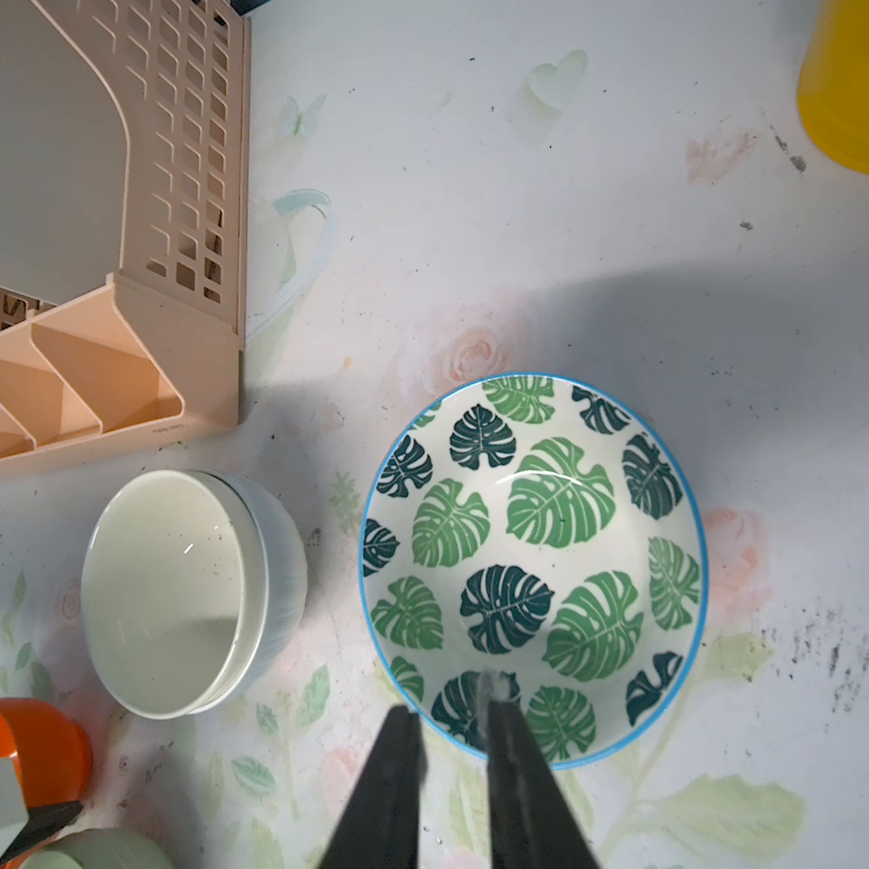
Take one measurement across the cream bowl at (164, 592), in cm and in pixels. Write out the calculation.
Real size ≈ 12.2 cm
Edge pixels: (81, 594), (306, 594)
Size in pixels = 306 - 81 = 225 px
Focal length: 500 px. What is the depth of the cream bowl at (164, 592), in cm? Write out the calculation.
Depth = focal length * real size / size in pixels = 500 * 12.2 / 225 = 27.1 cm
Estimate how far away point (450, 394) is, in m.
0.20
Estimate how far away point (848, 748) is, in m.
0.20
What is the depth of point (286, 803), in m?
0.30
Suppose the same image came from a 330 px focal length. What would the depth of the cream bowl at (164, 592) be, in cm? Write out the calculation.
Depth = focal length * real size / size in pixels = 330 * 12.2 / 225 = 17.9 cm
